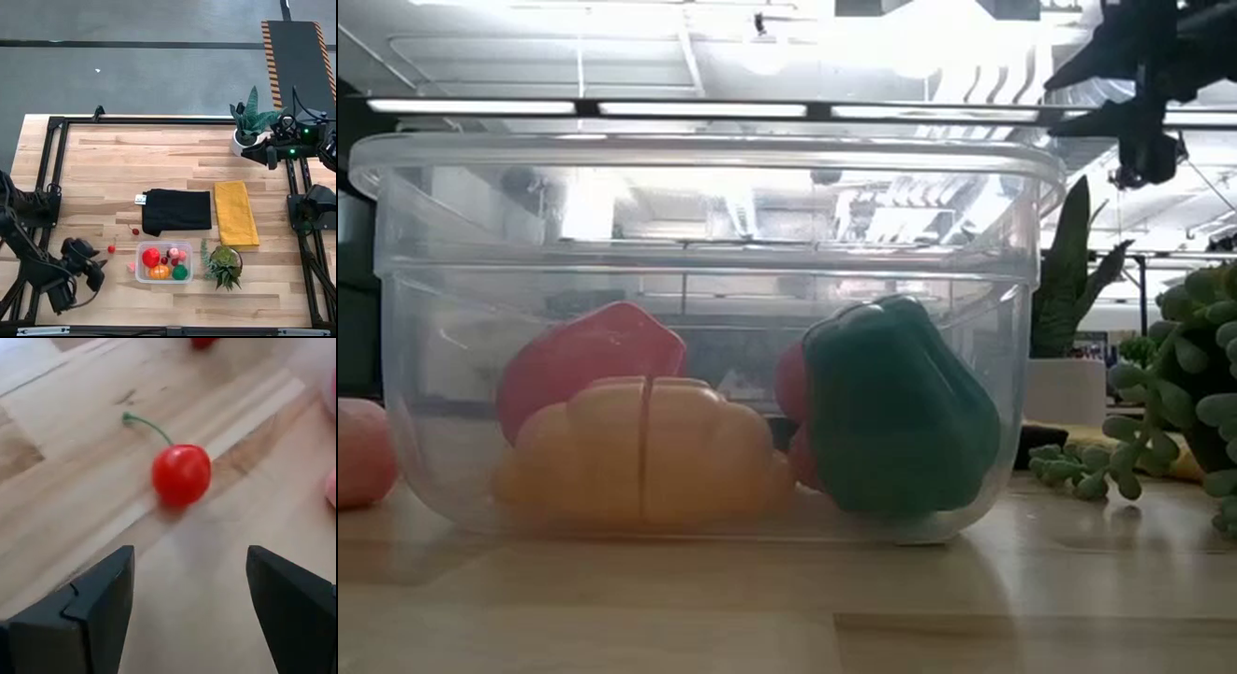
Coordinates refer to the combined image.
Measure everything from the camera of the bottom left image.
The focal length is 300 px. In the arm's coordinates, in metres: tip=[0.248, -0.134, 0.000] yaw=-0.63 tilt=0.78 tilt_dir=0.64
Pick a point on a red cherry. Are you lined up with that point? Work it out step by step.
Red cherry: at (181, 475)
Spot straight below the gripper: (185, 568)
Offset right in the picture ≈ -0.006 m
Offset up in the picture ≈ 0.033 m
Picture right, in the arm's axes = (cos(yaw), sin(yaw)) = (cos(-0.63), sin(-0.63)) = (0.808, -0.589)
Picture up, in the arm's axes = (-sin(yaw), cos(yaw)) = (0.589, 0.808)
Move = offset right × picture right + offset up × picture up = -0.006 × (0.808, -0.589) + 0.033 × (0.589, 0.808) = (0.015, 0.030) m
New position = tip + move = (0.248, -0.134) + (0.015, 0.030) = (0.263, -0.104) m
Distance to move = √(0.015² + 0.030²) = 0.034 m
Lined up (within 0.02 m)? 0.034 ≥ 0.02, so no
